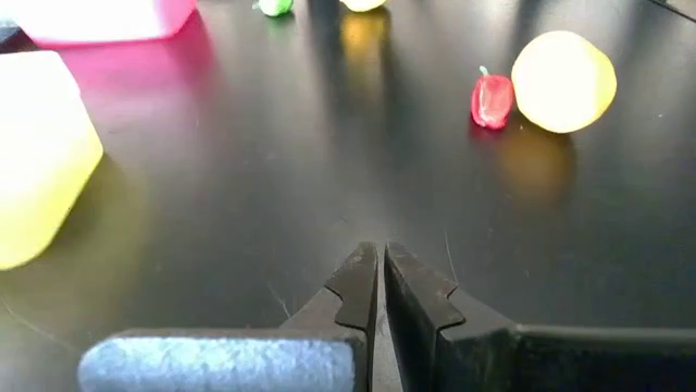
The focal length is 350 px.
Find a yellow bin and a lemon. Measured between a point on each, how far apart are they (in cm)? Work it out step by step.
Yellow bin: at (51, 150), depth ≈ 20.8 cm
Lemon: at (563, 76), depth ≈ 21.5 cm
Offset across the image ≈ 31.3 cm
Depth offset = 21.5 − 20.8 = 0.7 cm
Distance = √(offset across the image² + depth offset²) = √(31.3² + 0.7²) = 31.3 cm
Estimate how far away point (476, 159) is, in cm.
22.8
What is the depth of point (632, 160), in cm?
22.0
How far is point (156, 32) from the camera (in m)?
0.389
